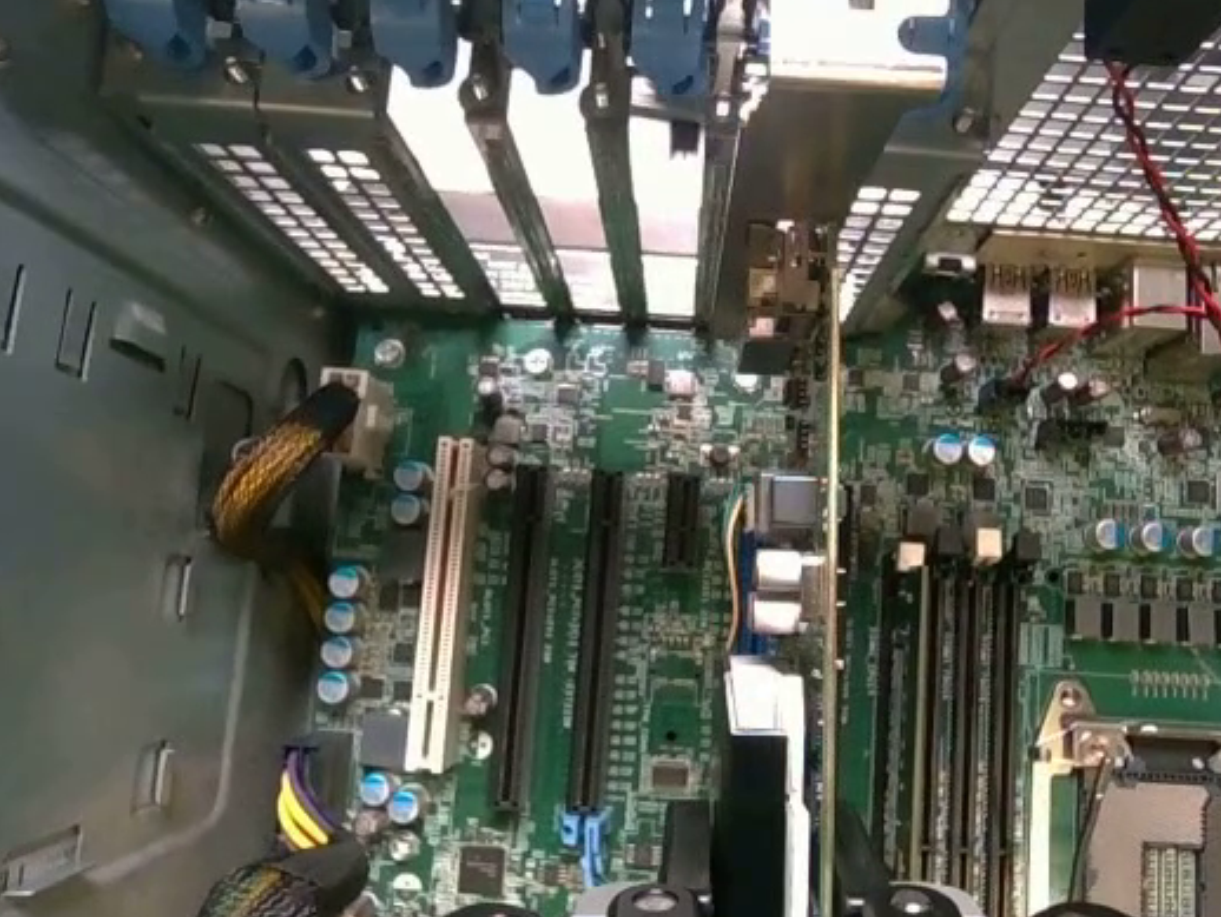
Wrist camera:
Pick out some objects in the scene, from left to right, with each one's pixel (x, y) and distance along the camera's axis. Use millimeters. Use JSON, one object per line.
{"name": "white expansion slot", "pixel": [434, 717], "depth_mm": 234}
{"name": "black memory slot", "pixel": [524, 616], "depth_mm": 248}
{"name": "black memory slot", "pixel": [595, 665], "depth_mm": 248}
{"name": "black expansion slot", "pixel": [682, 533], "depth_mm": 251}
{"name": "black memory slot", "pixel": [887, 748], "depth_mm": 246}
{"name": "black memory slot", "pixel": [958, 750], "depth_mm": 246}

